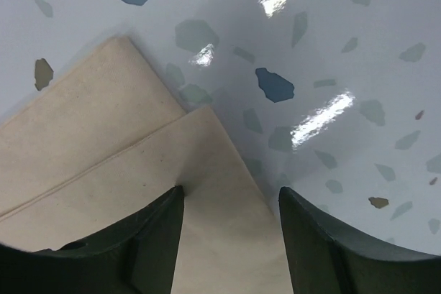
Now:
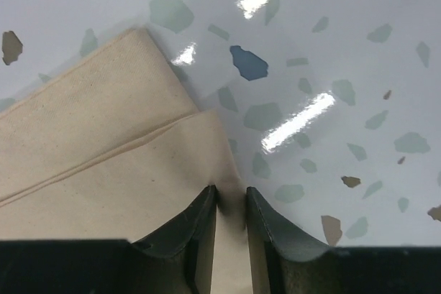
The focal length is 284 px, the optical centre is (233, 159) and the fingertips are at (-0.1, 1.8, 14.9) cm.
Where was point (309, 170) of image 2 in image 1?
[335, 191]
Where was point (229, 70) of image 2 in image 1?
[254, 92]
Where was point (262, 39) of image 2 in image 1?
[289, 61]
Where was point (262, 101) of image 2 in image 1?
[288, 123]
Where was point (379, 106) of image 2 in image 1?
[410, 126]
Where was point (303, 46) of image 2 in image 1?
[331, 67]
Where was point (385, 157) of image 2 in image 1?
[416, 178]
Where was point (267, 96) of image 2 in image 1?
[292, 118]
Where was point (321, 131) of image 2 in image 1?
[348, 152]
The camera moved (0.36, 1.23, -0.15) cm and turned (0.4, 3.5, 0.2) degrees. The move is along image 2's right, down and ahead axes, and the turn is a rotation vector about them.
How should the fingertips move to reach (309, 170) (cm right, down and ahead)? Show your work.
Match in image 1: (335, 191)
Lens distortion: small
Corrected for the turn = (335, 191) rotated by (-0.4, -3.5, -0.2) degrees = (316, 192)
Parallax in y = 192 - 170 = 22 px
Pixels from centre = 192 - 159 = 33 px
Depth = (focal length × move down - pixels from centre × move ahead) / parallax = (284 × 1.23 - 33 × (-0.15)) / 22 = (349.32 - (-4.95)) / 22 = 354.27 / 22 = 16.1 cm
Right of the camera = (x - centre x) × depth / focal length = (309 - 233) × 16.1 / 284 = 4.3 cm
Down from the camera = (y - centre y) × depth / focal length = (170 - 159) × 16.1 / 284 = 0.6 cm
From the fingertips = (right, down, depth) - fingertips = (4.3, 0.6, 16.1) - (-0.1, 1.8, 14.9) = (4.4, -1.2, 1.2) cm
If I closed now, would that point be between the fingertips? no
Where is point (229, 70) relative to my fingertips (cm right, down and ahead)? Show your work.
Match in image 1: (254, 92)
Lens distortion: small
Corrected for the turn = (254, 92) rotated by (-0.4, -3.5, -0.2) degrees = (236, 94)
Parallax in y = 94 - 70 = 24 px
Pixels from centre = 94 - 159 = -65 px
Depth = (focal length × move down - pixels from centre × move ahead) / parallax = (284 × 1.23 - (-65) × (-0.15)) / 24 = (349.32 - 9.75) / 24 = 339.57 / 24 = 14.1 cm
Right of the camera = (x - centre x) × depth / focal length = (229 - 233) × 14.1 / 284 = -0.2 cm
Down from the camera = (y - centre y) × depth / focal length = (70 - 159) × 14.1 / 284 = -4.4 cm
From the fingertips = (right, down, depth) - fingertips = (-0.2, -4.4, 14.1) - (-0.1, 1.8, 14.9) = (-0.1, -6.2, -0.8) cm
If I closed now, would that point be between the fingertips? no
